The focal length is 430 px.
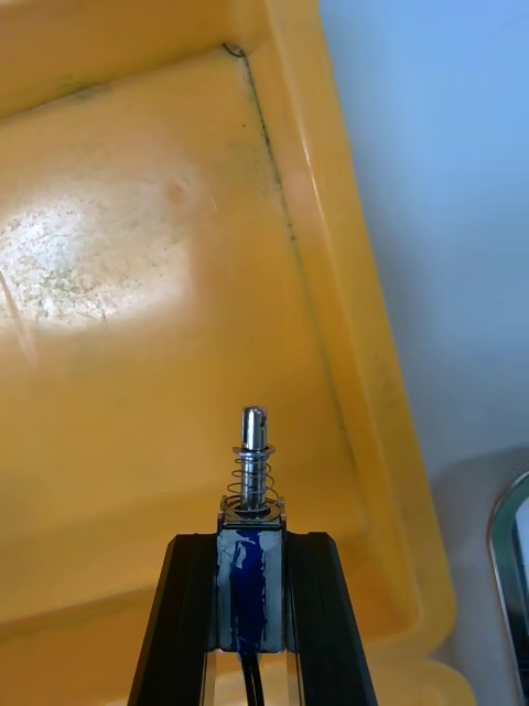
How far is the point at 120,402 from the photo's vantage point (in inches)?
9.36

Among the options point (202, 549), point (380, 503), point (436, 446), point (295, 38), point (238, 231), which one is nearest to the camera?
point (202, 549)

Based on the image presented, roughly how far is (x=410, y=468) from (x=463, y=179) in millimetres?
146

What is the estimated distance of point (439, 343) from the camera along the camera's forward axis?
0.23 meters

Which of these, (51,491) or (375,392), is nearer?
(375,392)

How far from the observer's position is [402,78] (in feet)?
0.68

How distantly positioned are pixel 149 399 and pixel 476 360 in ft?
0.59

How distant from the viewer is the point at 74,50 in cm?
18.0

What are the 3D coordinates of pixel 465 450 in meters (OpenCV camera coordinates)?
(0.120, 0.061, 0.243)

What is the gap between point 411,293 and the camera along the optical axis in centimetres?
22.7

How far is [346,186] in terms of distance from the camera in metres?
0.15

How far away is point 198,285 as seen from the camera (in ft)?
0.74

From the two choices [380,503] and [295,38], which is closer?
[295,38]

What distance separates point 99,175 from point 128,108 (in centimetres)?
3.5

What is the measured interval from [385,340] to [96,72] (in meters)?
0.18

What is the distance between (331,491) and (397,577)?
0.06 meters

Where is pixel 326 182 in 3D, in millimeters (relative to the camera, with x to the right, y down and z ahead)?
(26, -56, 152)

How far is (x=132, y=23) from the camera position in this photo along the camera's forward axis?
174mm

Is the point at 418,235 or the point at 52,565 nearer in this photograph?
the point at 418,235

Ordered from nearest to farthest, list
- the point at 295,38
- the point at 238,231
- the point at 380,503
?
the point at 295,38 → the point at 380,503 → the point at 238,231

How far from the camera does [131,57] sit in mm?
194

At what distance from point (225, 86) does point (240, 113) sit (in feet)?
0.05

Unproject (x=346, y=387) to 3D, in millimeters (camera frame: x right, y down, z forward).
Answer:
(45, 22, 212)
